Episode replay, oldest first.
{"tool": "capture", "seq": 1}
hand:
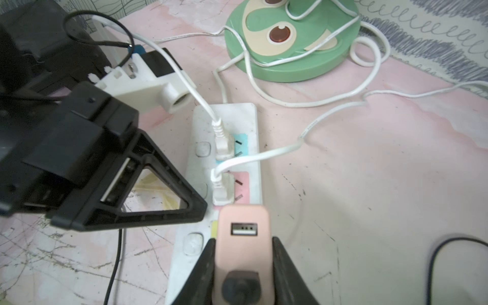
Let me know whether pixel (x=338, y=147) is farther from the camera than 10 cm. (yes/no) yes
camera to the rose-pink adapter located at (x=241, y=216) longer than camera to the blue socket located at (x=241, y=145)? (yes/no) no
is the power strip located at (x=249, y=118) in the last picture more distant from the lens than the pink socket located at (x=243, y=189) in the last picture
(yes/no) yes
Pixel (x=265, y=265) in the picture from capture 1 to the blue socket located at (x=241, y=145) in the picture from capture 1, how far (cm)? 12.3 cm
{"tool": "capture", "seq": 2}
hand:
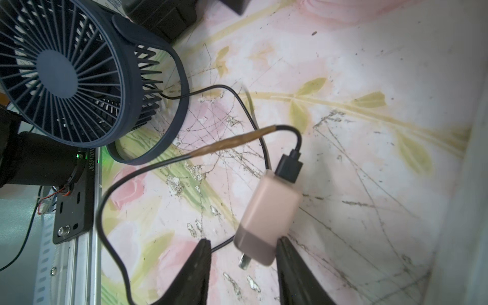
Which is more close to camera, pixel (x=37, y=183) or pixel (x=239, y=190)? pixel (x=239, y=190)
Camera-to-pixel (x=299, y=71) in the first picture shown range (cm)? 23.8 cm
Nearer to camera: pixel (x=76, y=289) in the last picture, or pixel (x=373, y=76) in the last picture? pixel (x=373, y=76) in the last picture
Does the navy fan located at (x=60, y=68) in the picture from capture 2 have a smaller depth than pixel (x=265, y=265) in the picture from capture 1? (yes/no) no
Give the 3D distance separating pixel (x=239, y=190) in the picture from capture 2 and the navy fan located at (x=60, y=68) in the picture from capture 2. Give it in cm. 18.7 cm
